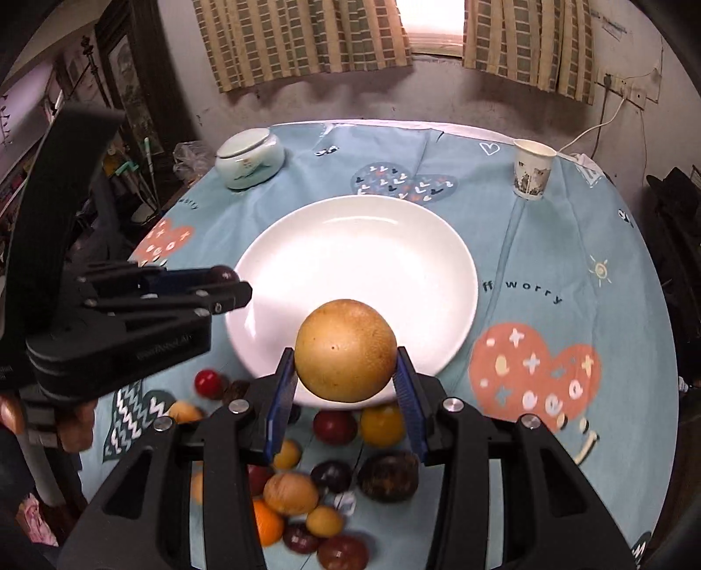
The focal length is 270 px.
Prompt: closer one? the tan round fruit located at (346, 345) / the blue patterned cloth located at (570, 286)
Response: the tan round fruit

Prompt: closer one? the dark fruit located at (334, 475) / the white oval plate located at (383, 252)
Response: the dark fruit

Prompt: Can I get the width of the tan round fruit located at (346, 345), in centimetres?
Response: 4.1 centimetres

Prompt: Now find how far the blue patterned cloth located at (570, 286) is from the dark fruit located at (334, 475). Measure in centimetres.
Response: 31.0 centimetres

